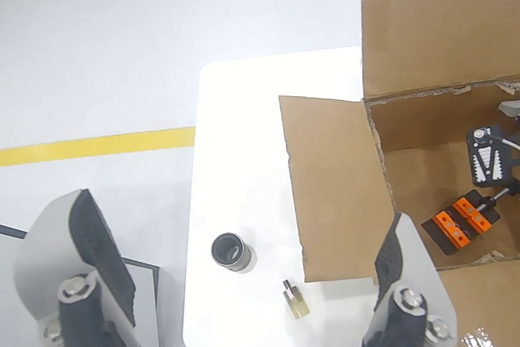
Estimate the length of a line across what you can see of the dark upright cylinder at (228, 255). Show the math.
Physical size ≈ 4.7 cm
Endpoints: (221, 264), (242, 241)
Apparent size = √((242 − 221)² + (264 − 241)²) = 31 px
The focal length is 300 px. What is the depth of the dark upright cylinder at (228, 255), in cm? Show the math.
Distance from the camera = focal length × physical size / apparent size = 300 × 4.7 / 31 = 45.5 cm
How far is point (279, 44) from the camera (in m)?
1.45
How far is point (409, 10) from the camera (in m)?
0.34
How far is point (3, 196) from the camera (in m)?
1.32
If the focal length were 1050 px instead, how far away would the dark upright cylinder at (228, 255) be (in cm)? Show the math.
Distance from the camera = focal length × physical size / apparent size = 1050 × 4.7 / 31 = 159.2 cm
